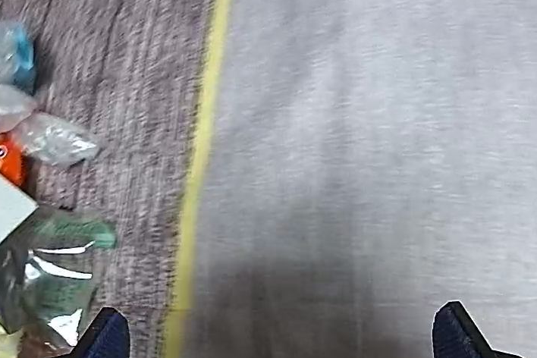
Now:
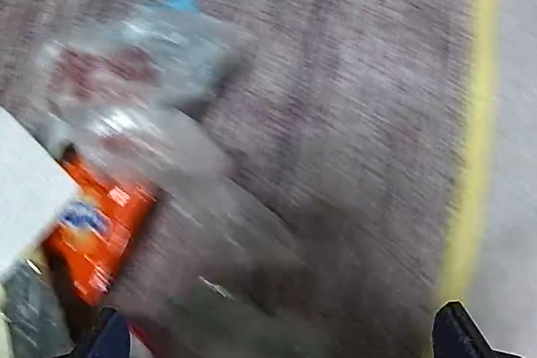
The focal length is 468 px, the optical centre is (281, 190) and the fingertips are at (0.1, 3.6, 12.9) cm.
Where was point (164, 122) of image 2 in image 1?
out of view
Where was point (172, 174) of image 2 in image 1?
[3, 119]
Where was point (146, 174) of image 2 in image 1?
out of view
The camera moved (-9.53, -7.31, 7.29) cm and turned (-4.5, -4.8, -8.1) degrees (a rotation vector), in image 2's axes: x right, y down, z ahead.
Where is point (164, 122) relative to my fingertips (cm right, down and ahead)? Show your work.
Match in image 1: out of view, so can't triangulate
Estimated depth: about 18.5 cm
Right of the camera: about -4.8 cm
Down from the camera: about -2.8 cm
From the fingertips = (right, down, depth) - fingertips = (-4.8, -2.8, 18.5) - (0.1, 3.6, 12.9) = (-4.9, -6.4, 5.6) cm
Between the fingers? no
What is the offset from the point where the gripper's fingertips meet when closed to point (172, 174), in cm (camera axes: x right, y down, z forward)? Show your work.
Match in image 1: (3, 119)
Lens distortion: too large to triangulate
Estimated depth: about 18.4 cm
Right of the camera = (x - centre x) * depth / focal length = (172 - 281) * 18.4 / 468 = -4.3 cm
Down from the camera = (y - centre y) * depth / focal length = (174 - 190) * 18.4 / 468 = -0.6 cm
From the fingertips = (right, down, depth) - fingertips = (-4.3, -0.6, 18.4) - (0.1, 3.6, 12.9) = (-4.4, -4.2, 5.5) cm
Between the fingers? no
